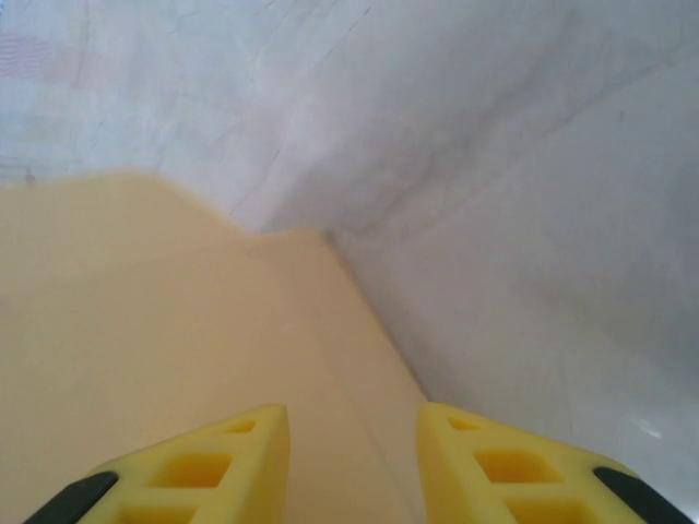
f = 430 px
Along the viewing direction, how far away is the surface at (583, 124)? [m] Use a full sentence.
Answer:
The surface at (583, 124) has a depth from the camera of 0.108 metres.
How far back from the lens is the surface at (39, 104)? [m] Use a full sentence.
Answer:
The surface at (39, 104) appears at a camera distance of 0.371 metres.
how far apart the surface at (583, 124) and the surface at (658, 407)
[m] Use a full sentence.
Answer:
A string stretched from the surface at (583, 124) to the surface at (658, 407) would measure 0.072 metres.
